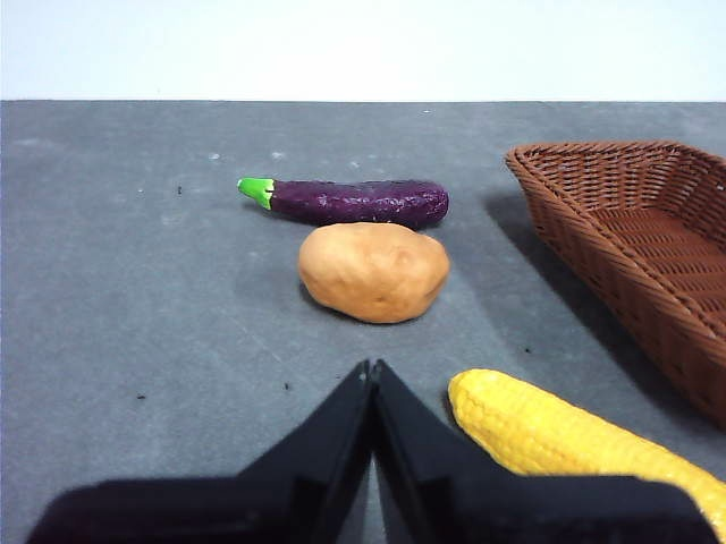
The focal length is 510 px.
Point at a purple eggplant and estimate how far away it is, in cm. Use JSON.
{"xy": [410, 203], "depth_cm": 41.4}
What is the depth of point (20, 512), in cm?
21.0
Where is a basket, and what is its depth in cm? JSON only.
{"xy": [631, 212], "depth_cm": 46.9}
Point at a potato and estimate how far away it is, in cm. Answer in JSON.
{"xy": [379, 272], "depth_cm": 29.6}
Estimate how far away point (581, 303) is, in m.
0.365
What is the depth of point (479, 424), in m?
0.240
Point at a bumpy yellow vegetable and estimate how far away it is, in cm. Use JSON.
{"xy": [533, 431], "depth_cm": 22.3}
